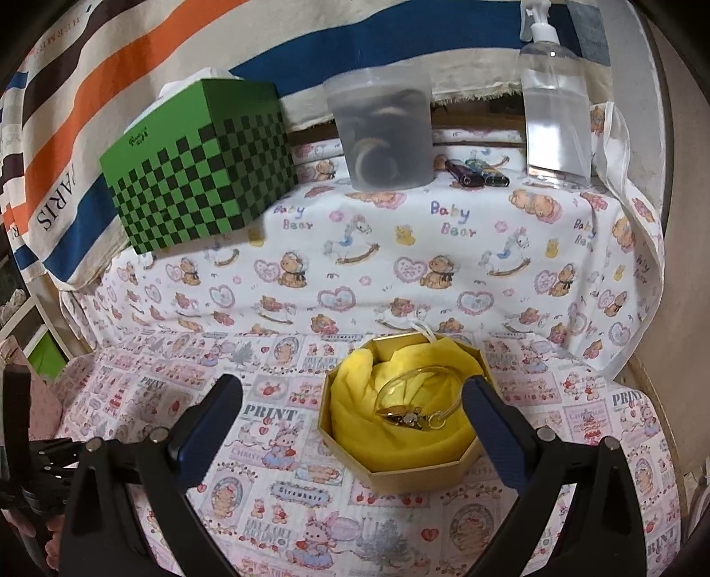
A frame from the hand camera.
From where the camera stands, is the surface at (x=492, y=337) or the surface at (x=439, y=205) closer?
The surface at (x=439, y=205).
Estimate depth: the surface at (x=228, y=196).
7.4 inches.
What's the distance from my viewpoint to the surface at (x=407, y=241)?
8.4 inches.
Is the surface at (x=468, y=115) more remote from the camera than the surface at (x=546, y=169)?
Yes.
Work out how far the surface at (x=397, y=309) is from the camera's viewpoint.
10.2 inches.
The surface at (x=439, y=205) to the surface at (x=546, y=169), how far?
5.6 inches.
